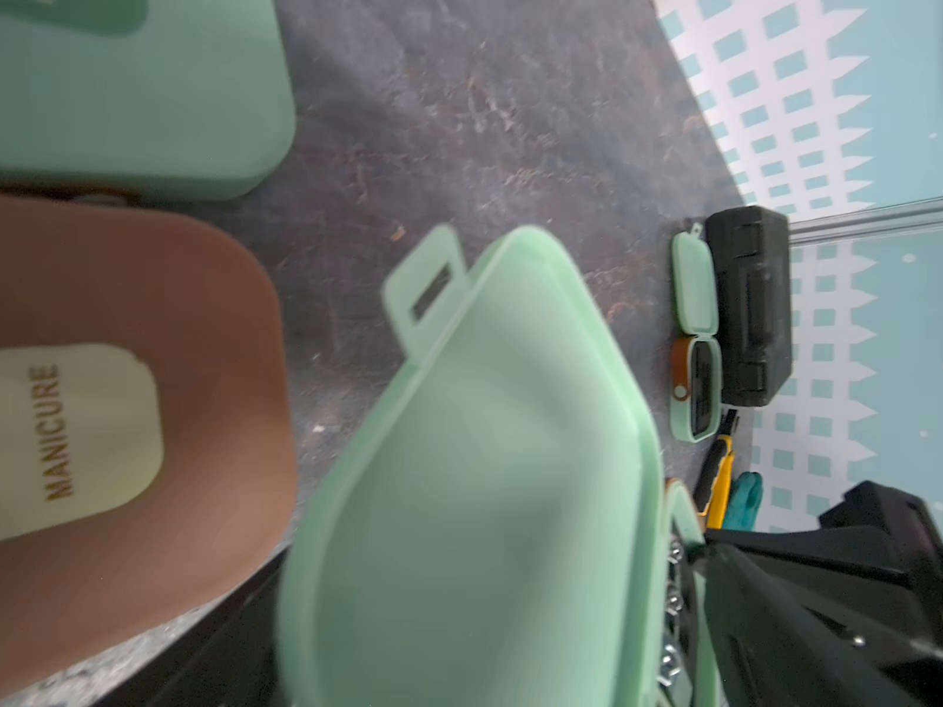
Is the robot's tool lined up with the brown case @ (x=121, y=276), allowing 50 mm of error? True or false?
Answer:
false
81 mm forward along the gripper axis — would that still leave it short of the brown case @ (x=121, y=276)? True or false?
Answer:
false
